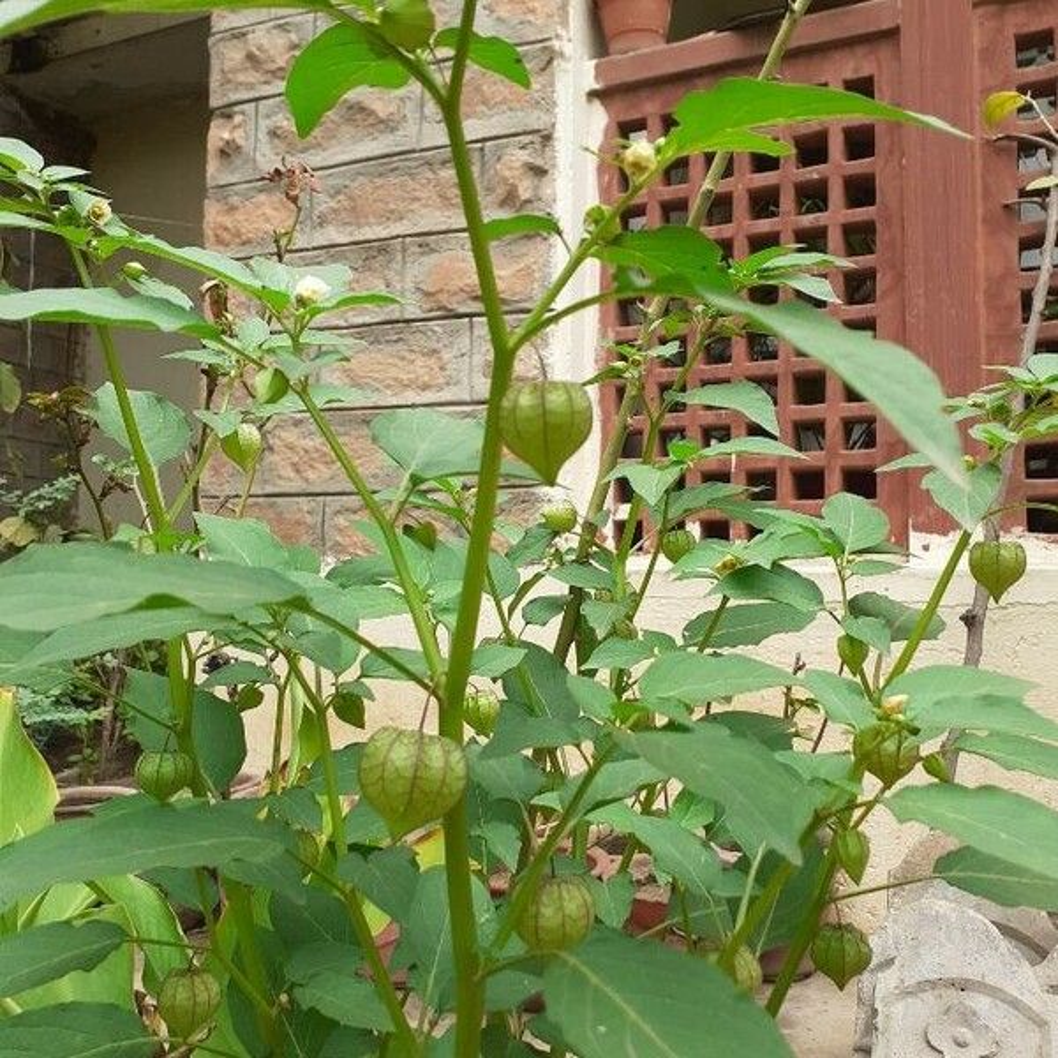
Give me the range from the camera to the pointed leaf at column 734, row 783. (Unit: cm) About 45cm
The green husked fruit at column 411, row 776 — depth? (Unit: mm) About 487mm
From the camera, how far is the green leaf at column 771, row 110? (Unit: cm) About 48cm
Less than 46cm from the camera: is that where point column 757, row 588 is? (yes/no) No
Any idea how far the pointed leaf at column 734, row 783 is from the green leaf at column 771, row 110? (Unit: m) About 0.18m
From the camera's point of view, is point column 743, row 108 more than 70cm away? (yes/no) No
